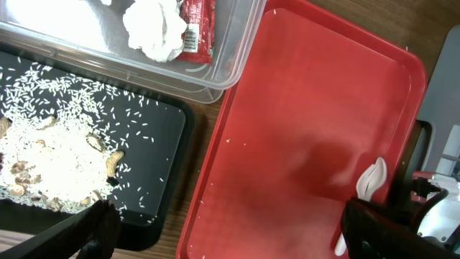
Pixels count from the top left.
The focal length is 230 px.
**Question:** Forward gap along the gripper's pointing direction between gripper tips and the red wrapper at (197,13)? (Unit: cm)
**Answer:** 23.7cm.

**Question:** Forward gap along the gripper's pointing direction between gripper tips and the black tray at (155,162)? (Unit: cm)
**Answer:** 18.2cm.

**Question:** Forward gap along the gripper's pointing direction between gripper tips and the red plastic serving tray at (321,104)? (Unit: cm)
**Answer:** 25.4cm.

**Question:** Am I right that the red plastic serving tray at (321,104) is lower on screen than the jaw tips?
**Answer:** Nope.

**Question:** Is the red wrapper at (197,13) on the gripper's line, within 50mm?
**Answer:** Nope.

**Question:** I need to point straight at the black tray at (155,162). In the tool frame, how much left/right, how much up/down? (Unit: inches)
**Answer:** Left by 3.8in, down by 3.9in.

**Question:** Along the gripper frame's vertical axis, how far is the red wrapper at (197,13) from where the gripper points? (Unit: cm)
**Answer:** Up by 7.6cm.

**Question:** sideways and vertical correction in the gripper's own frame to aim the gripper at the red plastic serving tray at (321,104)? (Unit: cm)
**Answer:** Right by 13.5cm, down by 4.5cm.

